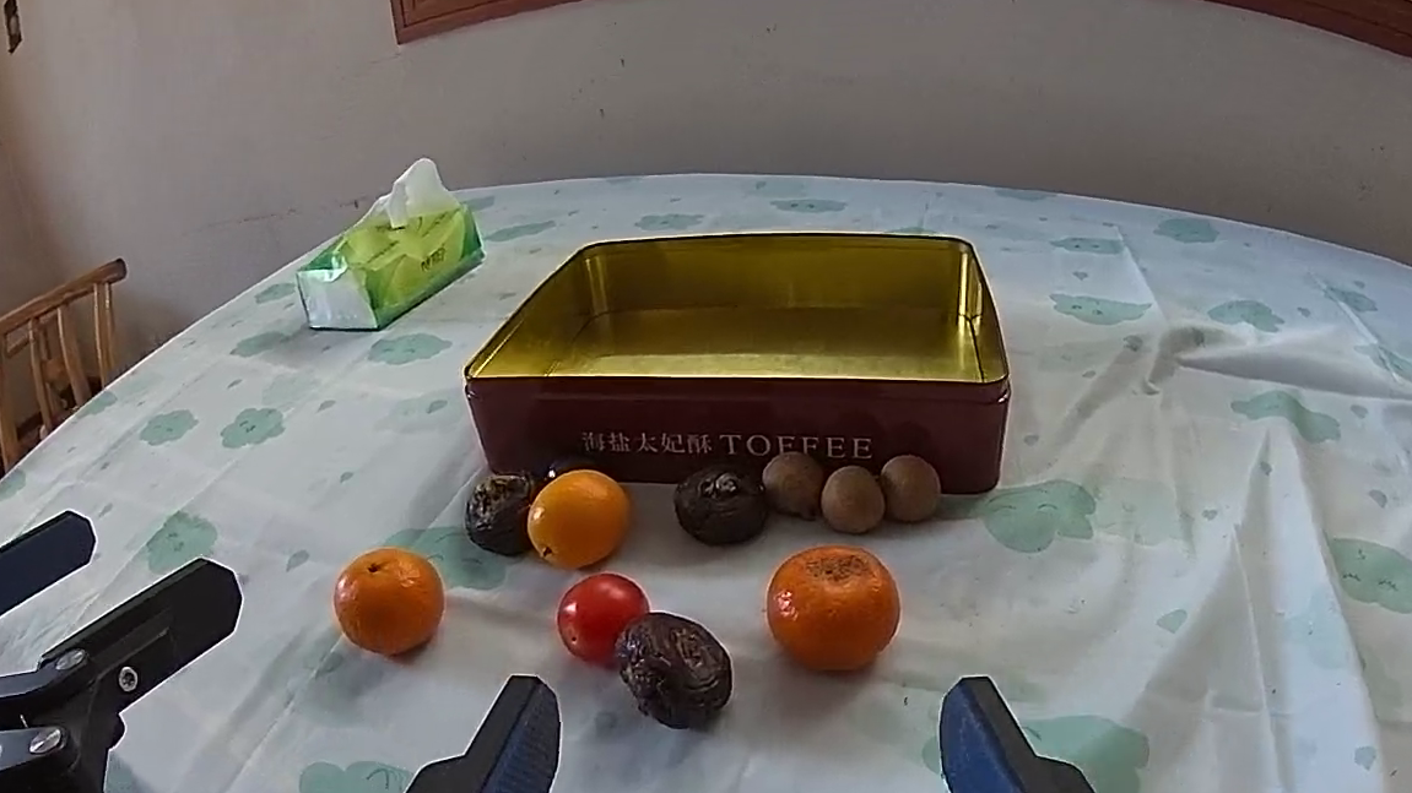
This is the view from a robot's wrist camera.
**Question:** Does the width of the dark wrinkled fruit near 674,667 exceed 1.9 inches?
**Answer:** no

**Question:** Could you estimate how far the red tomato is from the camera, in inches? Number only.
**Answer:** 9.4

**Question:** Looking at this photo, what's the depth of the dark wrinkled fruit near 674,667, in inches? Number only.
**Answer:** 8.5

